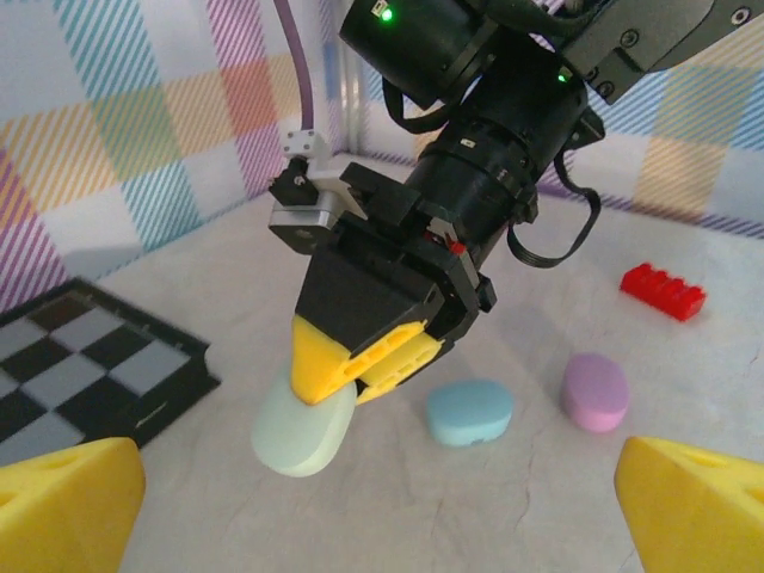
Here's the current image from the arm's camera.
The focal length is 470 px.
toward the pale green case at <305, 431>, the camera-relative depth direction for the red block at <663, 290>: closer
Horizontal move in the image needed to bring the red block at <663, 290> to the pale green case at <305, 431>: left.
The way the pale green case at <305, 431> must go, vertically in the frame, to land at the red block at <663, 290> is up.
